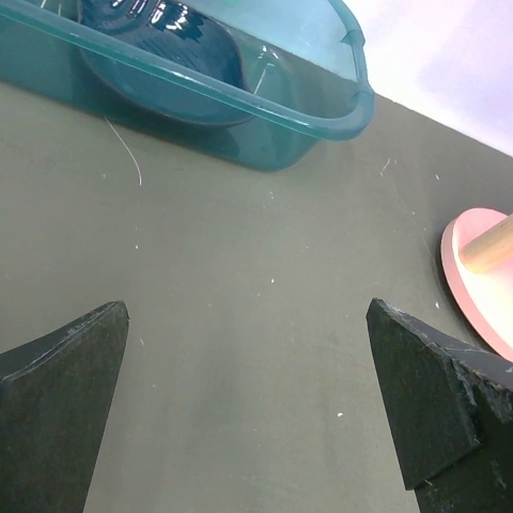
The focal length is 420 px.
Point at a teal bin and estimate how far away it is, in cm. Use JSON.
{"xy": [202, 88], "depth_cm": 28.0}
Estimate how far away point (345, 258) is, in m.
0.366
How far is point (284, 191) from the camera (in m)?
0.379
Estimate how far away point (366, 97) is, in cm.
35.4
